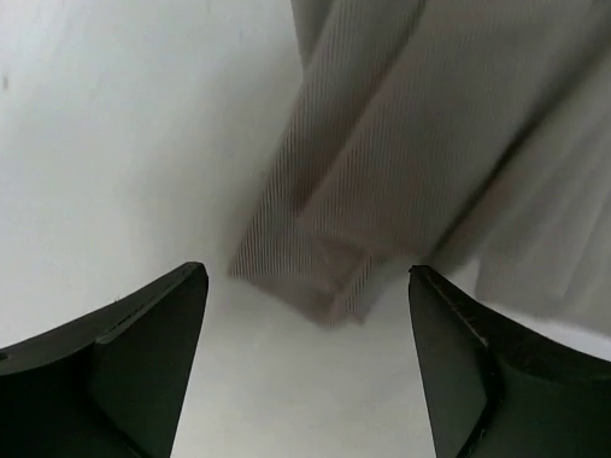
### From the viewpoint of this shot, is the spot at [189, 323] under 5 centimeters away? (yes/no)
no

### Does this frame include the table? (yes/no)
yes

### what is distance of the spot at [441, 339] to the camera
Report lengths in centimeters. A rough figure will do. Leave out the unit.
11

